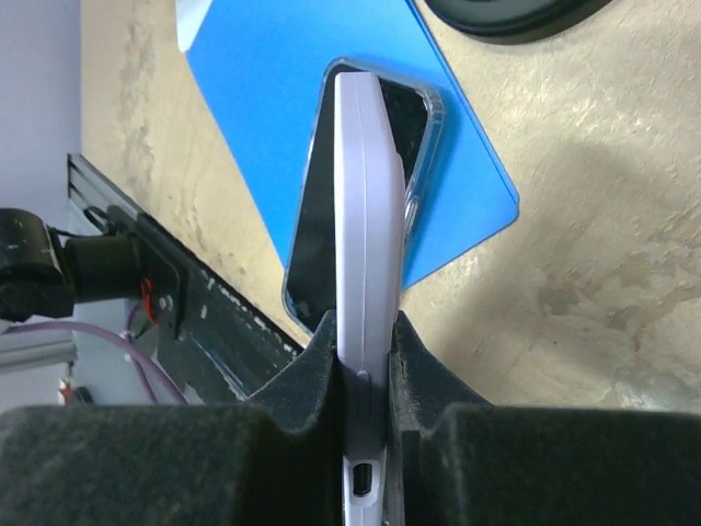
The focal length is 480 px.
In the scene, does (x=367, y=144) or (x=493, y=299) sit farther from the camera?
(x=493, y=299)

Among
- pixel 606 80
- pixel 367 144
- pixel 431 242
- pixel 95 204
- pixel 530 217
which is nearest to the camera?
pixel 367 144

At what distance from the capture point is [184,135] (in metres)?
0.407

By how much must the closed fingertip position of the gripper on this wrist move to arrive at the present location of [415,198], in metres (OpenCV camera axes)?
(0.024, -0.046, 0.064)

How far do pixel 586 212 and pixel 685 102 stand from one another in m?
0.044

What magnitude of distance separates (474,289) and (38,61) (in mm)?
652

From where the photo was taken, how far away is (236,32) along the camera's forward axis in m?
0.301

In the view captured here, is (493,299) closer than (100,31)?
Yes

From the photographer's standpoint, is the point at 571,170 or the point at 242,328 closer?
the point at 571,170

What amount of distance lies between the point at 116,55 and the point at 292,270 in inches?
15.12

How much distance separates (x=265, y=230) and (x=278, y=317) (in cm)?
5.9

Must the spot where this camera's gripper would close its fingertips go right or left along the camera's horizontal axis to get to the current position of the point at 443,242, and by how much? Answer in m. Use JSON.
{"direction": "right", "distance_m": 0.036}

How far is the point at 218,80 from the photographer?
32.0 centimetres

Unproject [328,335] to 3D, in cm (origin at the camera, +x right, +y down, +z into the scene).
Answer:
(-0.5, 1.8, 11.8)

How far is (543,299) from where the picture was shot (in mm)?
182

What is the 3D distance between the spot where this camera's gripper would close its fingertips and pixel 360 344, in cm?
5.2

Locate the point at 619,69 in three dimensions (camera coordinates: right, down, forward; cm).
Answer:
(9.0, -6.5, 15.4)

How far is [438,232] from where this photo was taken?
215 mm

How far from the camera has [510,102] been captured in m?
0.184

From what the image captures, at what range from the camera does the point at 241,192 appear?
1.133 feet

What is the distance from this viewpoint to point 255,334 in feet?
1.134

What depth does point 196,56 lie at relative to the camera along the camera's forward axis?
332mm

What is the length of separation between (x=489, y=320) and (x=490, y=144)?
74 millimetres

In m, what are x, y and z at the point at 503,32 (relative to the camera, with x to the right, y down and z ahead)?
(0.057, -0.086, 0.176)

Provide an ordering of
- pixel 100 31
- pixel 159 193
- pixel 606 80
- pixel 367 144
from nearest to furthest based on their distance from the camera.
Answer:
pixel 367 144 → pixel 606 80 → pixel 159 193 → pixel 100 31

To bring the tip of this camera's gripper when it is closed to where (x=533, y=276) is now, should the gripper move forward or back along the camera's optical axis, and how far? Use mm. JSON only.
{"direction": "forward", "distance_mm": 35}

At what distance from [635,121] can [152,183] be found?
1.411 ft
